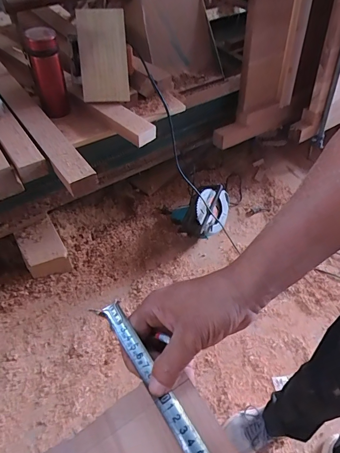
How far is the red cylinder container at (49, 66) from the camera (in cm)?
94.3
